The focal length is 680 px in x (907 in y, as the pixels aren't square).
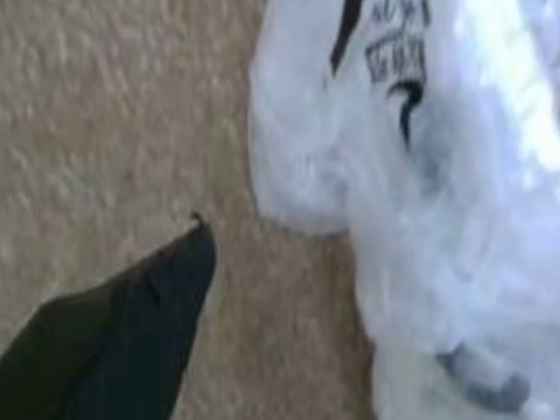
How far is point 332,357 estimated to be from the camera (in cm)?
18.0

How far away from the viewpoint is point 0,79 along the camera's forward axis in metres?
0.20

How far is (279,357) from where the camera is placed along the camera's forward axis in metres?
0.18

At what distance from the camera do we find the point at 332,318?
0.18m

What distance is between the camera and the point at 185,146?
19.2 centimetres

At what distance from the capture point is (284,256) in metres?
0.18

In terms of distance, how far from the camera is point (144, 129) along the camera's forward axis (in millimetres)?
193

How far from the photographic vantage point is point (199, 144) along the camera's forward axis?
19.1cm

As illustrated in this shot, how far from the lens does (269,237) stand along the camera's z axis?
0.609 feet
